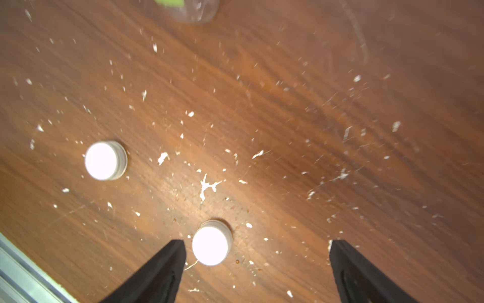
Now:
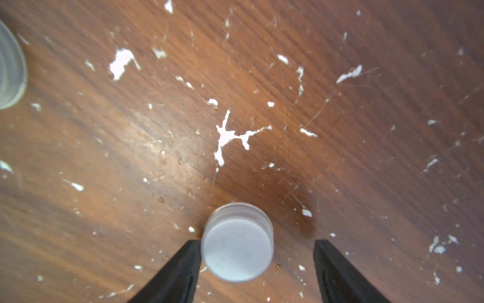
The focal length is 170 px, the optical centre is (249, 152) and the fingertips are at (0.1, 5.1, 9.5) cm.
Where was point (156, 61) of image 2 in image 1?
[176, 156]
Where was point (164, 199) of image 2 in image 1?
[176, 219]
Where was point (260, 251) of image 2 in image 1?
[221, 246]
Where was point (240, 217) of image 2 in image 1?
[210, 225]
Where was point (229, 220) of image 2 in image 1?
[204, 227]
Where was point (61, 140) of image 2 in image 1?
[134, 191]
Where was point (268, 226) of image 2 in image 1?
[226, 232]
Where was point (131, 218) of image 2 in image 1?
[160, 230]
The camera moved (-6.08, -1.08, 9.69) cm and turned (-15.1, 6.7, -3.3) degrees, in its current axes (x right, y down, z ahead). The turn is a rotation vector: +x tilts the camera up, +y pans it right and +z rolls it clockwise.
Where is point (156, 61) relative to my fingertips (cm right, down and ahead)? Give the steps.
Match in image 1: (176, 156)
Lens distortion: small, but non-square pixels can throw off triangulation
Depth ≈ 8.1 cm
Right of the camera ≈ -4.5 cm
Down from the camera ≈ -4.0 cm
Offset = (right, down, depth) - fingertips = (-4.5, -4.0, 8.1) - (0.1, 5.1, 9.5) = (-4.6, -9.1, -1.4) cm
Between the fingers? no
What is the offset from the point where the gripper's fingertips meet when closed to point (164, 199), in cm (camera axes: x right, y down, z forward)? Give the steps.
Match in image 1: (176, 219)
Lens distortion: small, but non-square pixels can throw off triangulation
Depth ≈ 9.7 cm
Right of the camera ≈ -4.9 cm
Down from the camera ≈ 2.5 cm
Offset = (right, down, depth) - fingertips = (-4.9, 2.5, 9.7) - (0.1, 5.1, 9.5) = (-5.0, -2.6, 0.2) cm
Between the fingers? no
